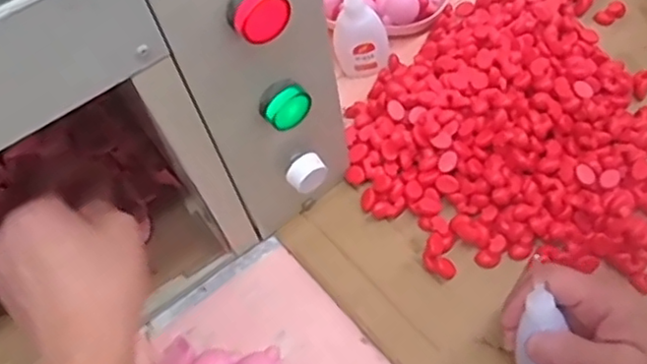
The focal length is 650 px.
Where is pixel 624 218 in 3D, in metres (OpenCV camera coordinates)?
(0.212, 0.026, 0.440)

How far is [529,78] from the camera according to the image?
48.7 cm

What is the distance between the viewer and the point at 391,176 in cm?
49.0

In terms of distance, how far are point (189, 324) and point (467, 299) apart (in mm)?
195

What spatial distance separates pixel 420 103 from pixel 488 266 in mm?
135

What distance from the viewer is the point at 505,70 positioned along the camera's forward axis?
499mm

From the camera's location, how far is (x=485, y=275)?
45.7 centimetres

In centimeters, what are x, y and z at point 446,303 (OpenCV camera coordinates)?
(8.7, 8.3, 45.1)

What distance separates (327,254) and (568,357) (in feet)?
0.61

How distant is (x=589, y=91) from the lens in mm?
490

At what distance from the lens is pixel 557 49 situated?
0.52 meters

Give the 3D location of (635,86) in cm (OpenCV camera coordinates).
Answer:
(26.1, -8.0, 51.4)

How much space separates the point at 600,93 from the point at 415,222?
18.2 cm

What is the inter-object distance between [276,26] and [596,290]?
234 mm

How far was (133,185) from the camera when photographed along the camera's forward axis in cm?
48.7

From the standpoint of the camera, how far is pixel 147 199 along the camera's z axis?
19.28 inches

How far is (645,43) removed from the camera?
1.804 feet
